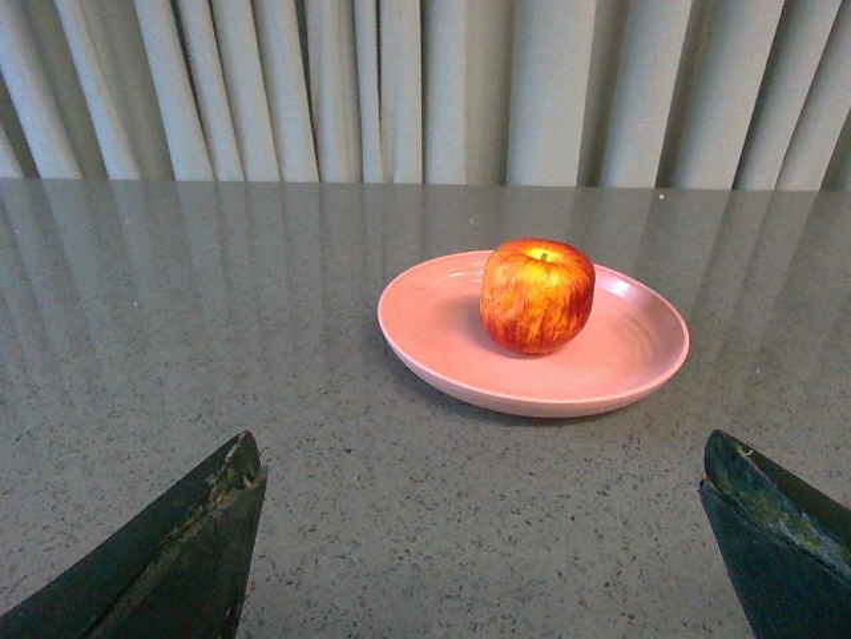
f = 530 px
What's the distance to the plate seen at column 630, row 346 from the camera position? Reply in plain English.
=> The camera is 34.2 cm from the plate seen at column 630, row 346.
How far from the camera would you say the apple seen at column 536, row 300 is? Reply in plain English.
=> The depth is 29.8 cm.
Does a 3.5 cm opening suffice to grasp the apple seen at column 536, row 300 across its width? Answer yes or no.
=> no
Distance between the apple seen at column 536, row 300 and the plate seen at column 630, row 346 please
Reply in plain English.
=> The distance is about 8.7 cm.
